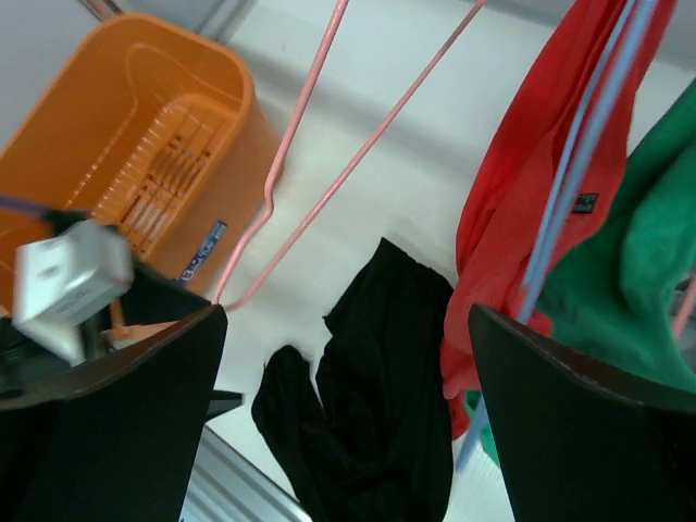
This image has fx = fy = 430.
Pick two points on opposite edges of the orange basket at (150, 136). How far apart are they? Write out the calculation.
Real size ≈ 29.3 cm
Edge pixels: (50, 88), (262, 196)
Apparent size = √((262 - 50)² + (196 - 88)²) = 238 px
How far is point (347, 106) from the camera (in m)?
0.622
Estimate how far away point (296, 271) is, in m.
0.577
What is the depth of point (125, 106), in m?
0.615
